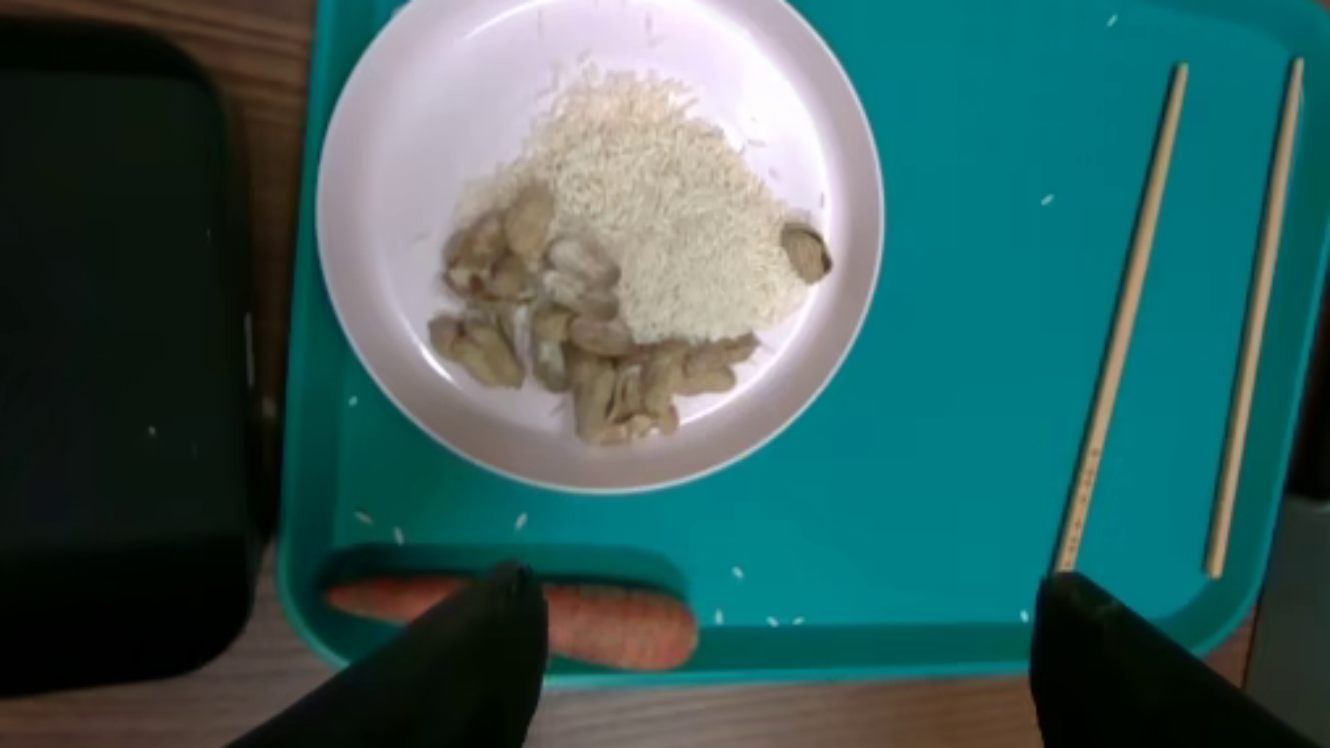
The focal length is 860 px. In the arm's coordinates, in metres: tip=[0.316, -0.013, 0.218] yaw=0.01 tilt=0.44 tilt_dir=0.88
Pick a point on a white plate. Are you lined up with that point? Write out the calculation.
White plate: at (623, 1)
Spot straight below the gripper: (614, 331)
Offset right in the image ≈ 0.006 m
Offset up in the image ≈ 0.110 m
Image right, in the arm's axes = (cos(yaw), sin(yaw)) = (cos(0.01), sin(0.01)) = (1.000, 0.010)
Image up, in the arm's axes = (-sin(yaw), cos(yaw)) = (-0.010, 1.000)
Move = offset right · image right + offset up · image up = 0.006 · (1.000, 0.010) + 0.110 · (-0.010, 1.000) = (0.005, 0.110) m
New position = tip + move = (0.316, -0.013) + (0.005, 0.110) = (0.321, 0.097) m
Distance to move = √(0.005² + 0.110²) = 0.110 m
Lined up (within 0.02 m)? 0.110 ≥ 0.02, so no
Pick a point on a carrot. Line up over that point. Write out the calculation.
Carrot: at (623, 628)
Spot straight below the gripper: (614, 331)
Offset right in the image ≈ 0.001 m
Offset up in the image ≈ -0.108 m
Image right, in the arm's axes = (cos(yaw), sin(yaw)) = (cos(0.01), sin(0.01)) = (1.000, 0.010)
Image up, in the arm's axes = (-sin(yaw), cos(yaw)) = (-0.010, 1.000)
Move = offset right · image right + offset up · image up = 0.001 · (1.000, 0.010) + (-0.108) · (-0.010, 1.000) = (0.002, -0.108) m
New position = tip + move = (0.316, -0.013) + (0.002, -0.108) = (0.318, -0.121) m
Distance to move = √(0.002² + (-0.108)²) = 0.108 m
Lined up before moving (within 0.02 m)? 0.108 ≥ 0.02, so no
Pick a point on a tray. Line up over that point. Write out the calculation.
Tray: at (856, 552)
Spot straight below the gripper: (614, 331)
Offset right in the image ≈ 0.098 m
Offset up in the image ≈ -0.099 m
Image right, in the arm's axes = (cos(yaw), sin(yaw)) = (cos(0.01), sin(0.01)) = (1.000, 0.010)
Image up, in the arm's axes = (-sin(yaw), cos(yaw)) = (-0.010, 1.000)
Move = offset right · image right + offset up · image up = 0.098 · (1.000, 0.010) + (-0.099) · (-0.010, 1.000) = (0.099, -0.098) m
New position = tip + move = (0.316, -0.013) + (0.099, -0.098) = (0.415, -0.111) m
Distance to move = √(0.099² + (-0.098)²) = 0.139 m
Lined up before moving (within 0.02 m)? 0.139 ≥ 0.02, so no
